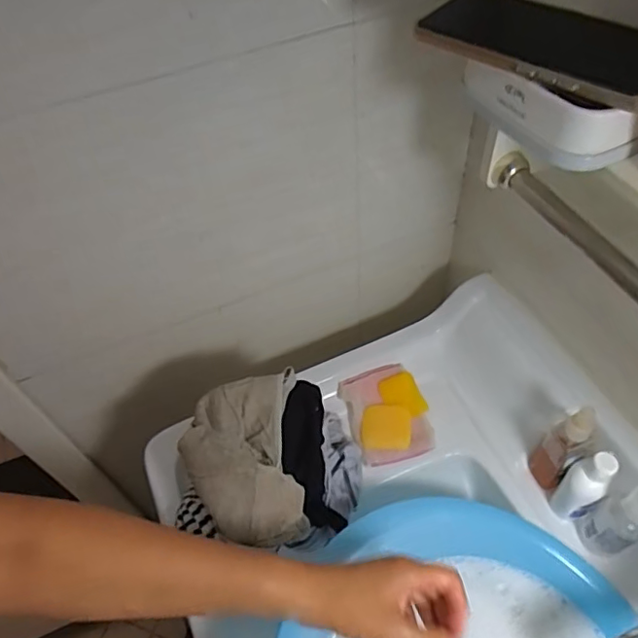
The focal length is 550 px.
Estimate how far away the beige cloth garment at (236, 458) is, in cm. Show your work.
Opposite edges: (248, 377), (249, 545)
Physical size ~ 16.5 cm
Apparent size = sqrt((249 - 248)**2 + (545 - 377)**2) = 168 px
Depth = focal length * physical size / apparent size = 550 * 16.5 / 168 = 54.0 cm
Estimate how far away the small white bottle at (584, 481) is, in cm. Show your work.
Opposite edges: (605, 451), (564, 519)
Physical size ~ 7.9 cm
Apparent size = sqrt((605 - 564)**2 + (519 - 451)**2) = 79 px
Depth = focal length * physical size / apparent size = 550 * 7.9 / 79 = 55.0 cm
